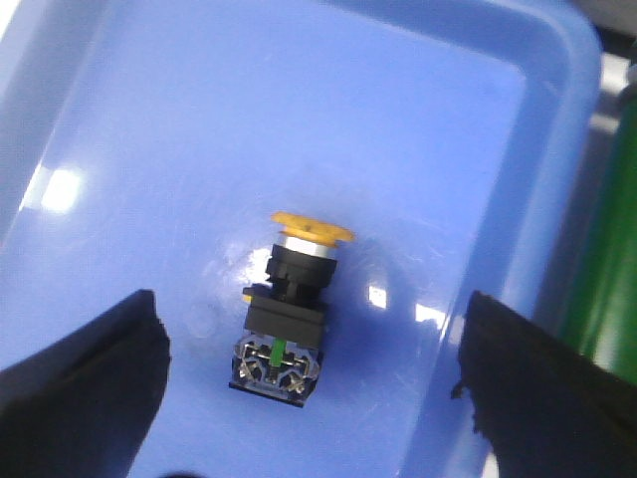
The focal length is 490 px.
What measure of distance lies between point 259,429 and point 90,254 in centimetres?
11.6

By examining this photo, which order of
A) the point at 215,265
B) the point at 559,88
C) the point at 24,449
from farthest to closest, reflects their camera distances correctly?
the point at 215,265 → the point at 559,88 → the point at 24,449

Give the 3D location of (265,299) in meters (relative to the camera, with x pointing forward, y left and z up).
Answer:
(0.202, 0.022, -0.034)

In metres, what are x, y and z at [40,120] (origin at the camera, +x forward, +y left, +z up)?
(0.240, 0.136, 0.047)

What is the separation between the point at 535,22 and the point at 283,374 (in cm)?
18.8

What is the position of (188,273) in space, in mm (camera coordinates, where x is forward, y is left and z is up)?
(235, 63, -27)

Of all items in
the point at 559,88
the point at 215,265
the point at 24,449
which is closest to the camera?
the point at 24,449

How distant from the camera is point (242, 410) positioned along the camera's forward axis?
22.7 cm

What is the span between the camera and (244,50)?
250mm

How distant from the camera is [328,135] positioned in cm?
24.3

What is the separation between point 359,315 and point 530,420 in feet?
0.488

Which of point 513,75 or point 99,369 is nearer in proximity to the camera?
point 99,369

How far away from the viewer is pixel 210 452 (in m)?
0.225

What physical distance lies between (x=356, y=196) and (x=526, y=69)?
9.9cm

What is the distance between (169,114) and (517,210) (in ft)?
0.559

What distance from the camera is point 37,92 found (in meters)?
0.235

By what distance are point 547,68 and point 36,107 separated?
0.785 ft

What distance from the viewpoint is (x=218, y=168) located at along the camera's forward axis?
0.241 m

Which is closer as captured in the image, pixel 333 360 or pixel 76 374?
pixel 76 374

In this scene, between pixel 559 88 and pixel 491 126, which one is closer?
pixel 559 88

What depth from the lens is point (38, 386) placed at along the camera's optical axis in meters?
0.067

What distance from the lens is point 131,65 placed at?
0.250m

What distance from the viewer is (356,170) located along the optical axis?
24.0 centimetres
